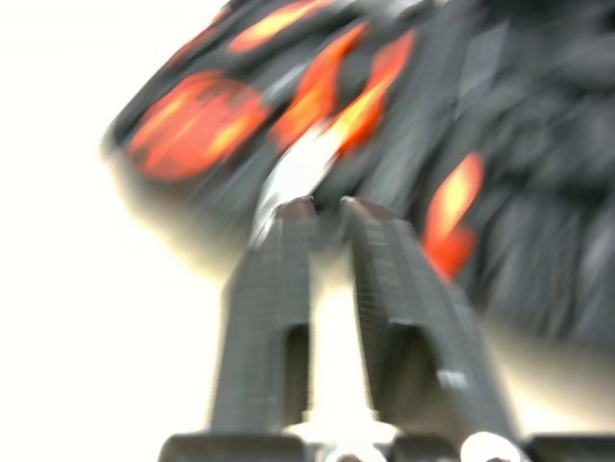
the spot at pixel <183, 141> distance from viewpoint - 18.8 cm
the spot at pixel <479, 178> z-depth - 16.8 cm
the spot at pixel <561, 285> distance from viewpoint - 14.9 cm
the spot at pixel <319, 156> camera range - 17.4 cm
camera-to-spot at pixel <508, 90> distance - 19.4 cm
